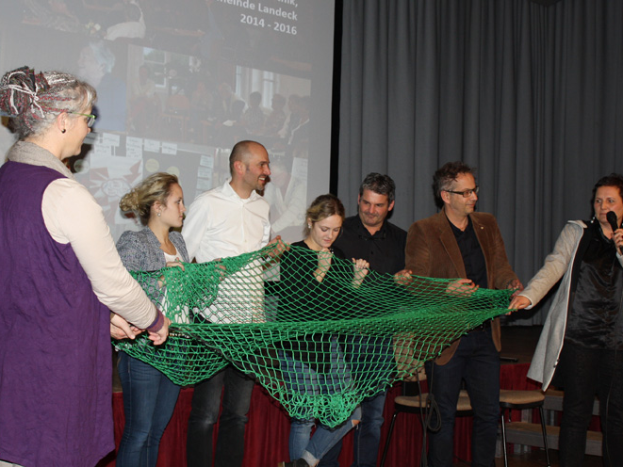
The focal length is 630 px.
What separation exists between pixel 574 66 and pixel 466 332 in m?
5.99

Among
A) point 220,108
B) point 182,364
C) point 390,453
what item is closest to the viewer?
point 182,364

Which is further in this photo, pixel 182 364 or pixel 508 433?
pixel 508 433

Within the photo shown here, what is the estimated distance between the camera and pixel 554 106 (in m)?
7.97

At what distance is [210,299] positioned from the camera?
9.34 ft

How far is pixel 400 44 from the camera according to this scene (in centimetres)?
671

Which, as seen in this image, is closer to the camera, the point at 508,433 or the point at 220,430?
the point at 220,430

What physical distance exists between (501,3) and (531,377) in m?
5.34

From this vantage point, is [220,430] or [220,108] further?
[220,108]

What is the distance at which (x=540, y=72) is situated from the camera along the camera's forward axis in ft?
25.8

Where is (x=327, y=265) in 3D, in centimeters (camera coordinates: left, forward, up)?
(-8, 304, -15)

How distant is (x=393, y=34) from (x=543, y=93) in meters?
2.37

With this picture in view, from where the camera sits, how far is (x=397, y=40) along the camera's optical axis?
6721 millimetres

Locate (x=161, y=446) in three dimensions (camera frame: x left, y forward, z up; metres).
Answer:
(0.82, 3.43, -1.17)

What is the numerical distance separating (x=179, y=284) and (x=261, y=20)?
10.8 ft

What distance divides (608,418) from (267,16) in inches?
153

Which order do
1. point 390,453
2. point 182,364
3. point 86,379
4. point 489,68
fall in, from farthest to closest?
1. point 489,68
2. point 390,453
3. point 182,364
4. point 86,379

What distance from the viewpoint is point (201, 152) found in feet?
16.1

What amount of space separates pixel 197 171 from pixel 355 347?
90.5 inches

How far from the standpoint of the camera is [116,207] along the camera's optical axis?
4.56m

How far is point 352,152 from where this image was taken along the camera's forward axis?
253 inches

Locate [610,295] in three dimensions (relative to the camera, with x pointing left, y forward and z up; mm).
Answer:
(-1603, 3428, -331)

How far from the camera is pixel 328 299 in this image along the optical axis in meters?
3.13
